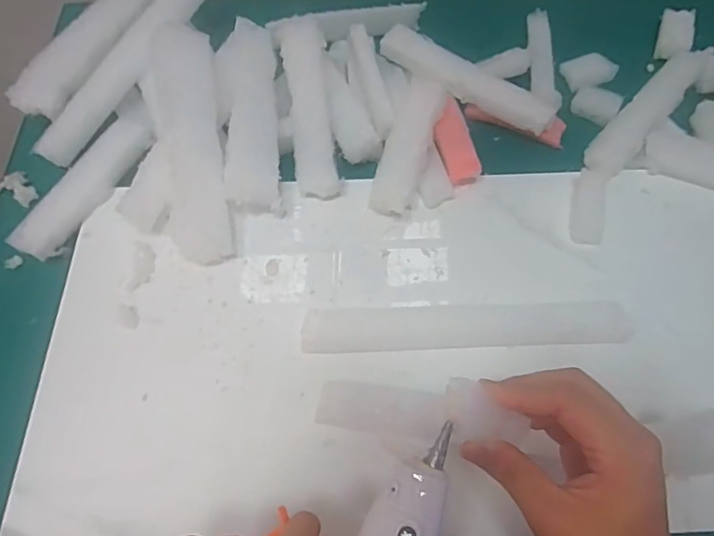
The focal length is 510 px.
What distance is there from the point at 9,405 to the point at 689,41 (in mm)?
695

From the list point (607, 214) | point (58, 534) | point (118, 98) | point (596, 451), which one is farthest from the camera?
point (118, 98)

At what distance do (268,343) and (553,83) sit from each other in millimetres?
365

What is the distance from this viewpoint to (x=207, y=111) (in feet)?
1.477

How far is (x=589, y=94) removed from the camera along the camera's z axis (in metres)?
0.499

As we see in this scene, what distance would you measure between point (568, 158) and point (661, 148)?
3.10 inches

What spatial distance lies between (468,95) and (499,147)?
57 millimetres

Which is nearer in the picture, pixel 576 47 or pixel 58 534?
pixel 58 534

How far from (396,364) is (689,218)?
0.930 ft

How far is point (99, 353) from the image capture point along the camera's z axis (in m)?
0.406

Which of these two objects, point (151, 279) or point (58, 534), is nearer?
point (58, 534)

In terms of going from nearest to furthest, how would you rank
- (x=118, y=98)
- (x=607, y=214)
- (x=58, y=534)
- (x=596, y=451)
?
1. (x=596, y=451)
2. (x=58, y=534)
3. (x=607, y=214)
4. (x=118, y=98)

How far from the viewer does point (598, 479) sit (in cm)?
22.4

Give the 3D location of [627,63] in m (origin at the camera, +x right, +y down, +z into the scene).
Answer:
(0.284, -0.214, 0.532)

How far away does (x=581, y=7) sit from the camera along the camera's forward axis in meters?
0.578

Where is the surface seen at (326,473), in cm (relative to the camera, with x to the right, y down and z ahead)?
(-2.1, 14.1, 34.6)

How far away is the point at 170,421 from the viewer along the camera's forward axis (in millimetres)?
380

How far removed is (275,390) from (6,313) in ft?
0.768

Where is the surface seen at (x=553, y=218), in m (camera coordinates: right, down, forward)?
(0.171, -0.043, 0.436)

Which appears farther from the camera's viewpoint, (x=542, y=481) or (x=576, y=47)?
(x=576, y=47)

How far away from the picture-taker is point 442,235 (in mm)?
441

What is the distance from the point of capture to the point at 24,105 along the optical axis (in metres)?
0.516

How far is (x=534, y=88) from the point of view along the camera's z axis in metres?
0.495
